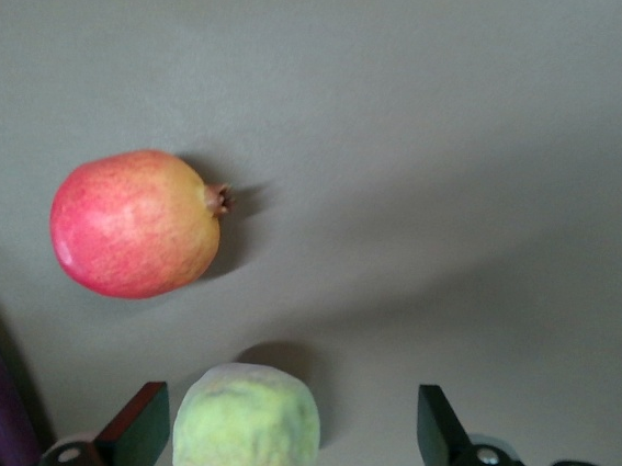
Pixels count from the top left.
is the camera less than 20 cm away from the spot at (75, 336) No
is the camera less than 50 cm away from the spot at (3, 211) Yes
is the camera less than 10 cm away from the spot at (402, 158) No
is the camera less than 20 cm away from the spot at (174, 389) No
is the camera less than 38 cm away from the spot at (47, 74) Yes
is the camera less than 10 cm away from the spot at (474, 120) No
